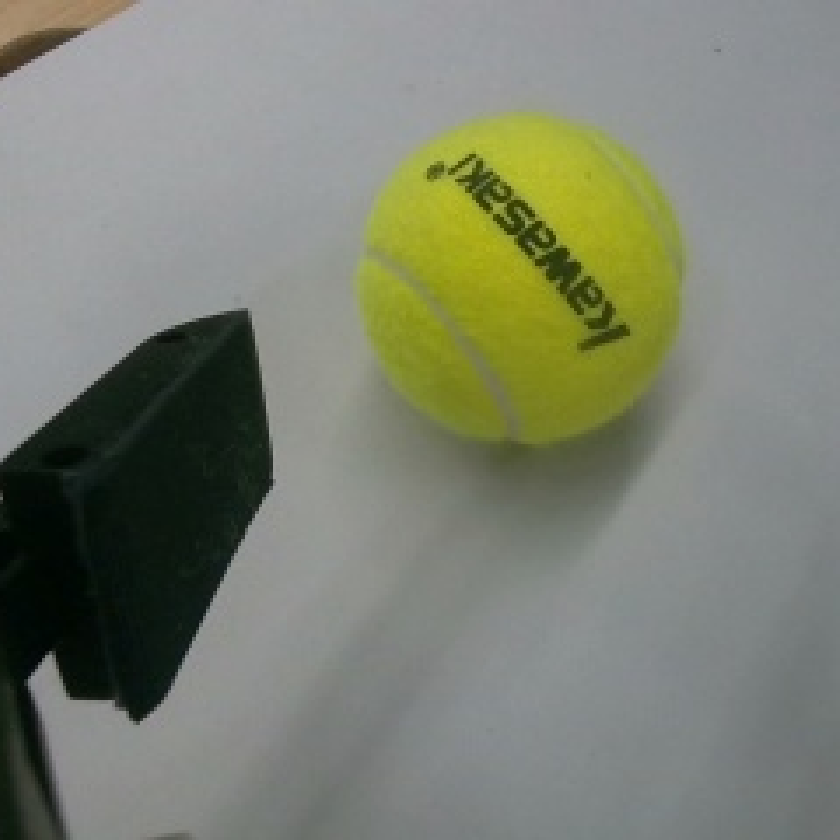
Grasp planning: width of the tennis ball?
Around 5.9 centimetres across.
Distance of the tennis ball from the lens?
Depth: 12.7 centimetres.
